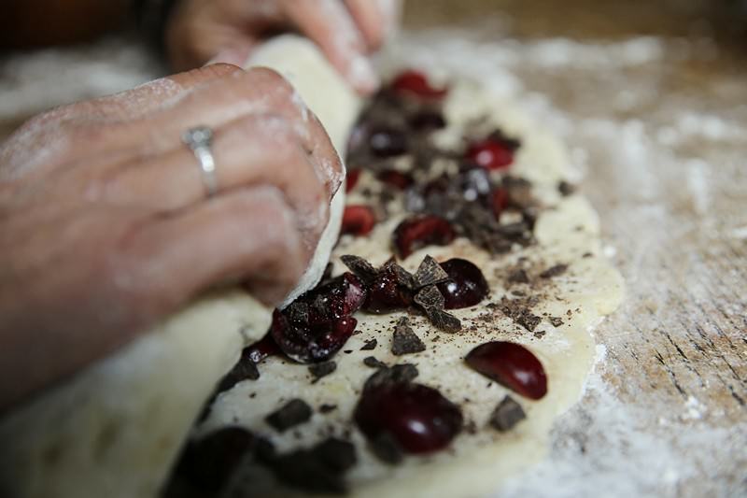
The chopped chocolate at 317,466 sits 0.222 meters from the camera.
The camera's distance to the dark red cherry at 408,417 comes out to 0.228 meters.
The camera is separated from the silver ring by 0.221 meters.
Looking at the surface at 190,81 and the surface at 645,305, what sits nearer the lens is the surface at 190,81.
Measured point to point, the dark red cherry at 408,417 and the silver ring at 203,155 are 0.077 meters apart.
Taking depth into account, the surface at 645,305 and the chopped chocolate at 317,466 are 0.119 meters apart.
